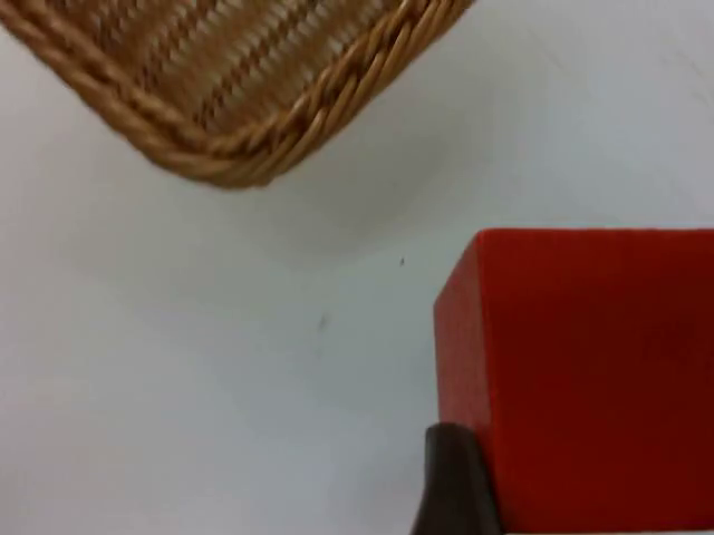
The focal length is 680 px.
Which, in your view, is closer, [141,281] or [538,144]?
[141,281]

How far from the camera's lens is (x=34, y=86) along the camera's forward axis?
1.361 feet

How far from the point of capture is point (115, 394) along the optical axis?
1.147 feet

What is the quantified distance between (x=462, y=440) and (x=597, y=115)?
0.391 metres

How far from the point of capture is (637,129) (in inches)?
17.45

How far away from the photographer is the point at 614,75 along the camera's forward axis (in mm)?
459

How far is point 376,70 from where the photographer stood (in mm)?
235

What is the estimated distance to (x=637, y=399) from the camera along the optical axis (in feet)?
0.333

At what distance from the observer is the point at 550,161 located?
428 millimetres

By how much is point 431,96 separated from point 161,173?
0.176 m

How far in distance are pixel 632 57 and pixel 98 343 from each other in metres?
0.388

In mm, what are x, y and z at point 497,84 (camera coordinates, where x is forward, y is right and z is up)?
(447, 92, 133)

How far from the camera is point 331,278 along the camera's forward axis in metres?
0.384

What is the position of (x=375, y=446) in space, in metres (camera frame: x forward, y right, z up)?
(0.351, 0.010, -0.082)

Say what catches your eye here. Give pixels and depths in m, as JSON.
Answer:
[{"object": "cube", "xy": [590, 378], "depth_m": 0.102}]

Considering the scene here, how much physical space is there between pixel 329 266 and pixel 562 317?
285mm

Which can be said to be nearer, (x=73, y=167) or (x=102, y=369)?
(x=102, y=369)

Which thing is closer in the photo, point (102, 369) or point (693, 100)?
point (102, 369)
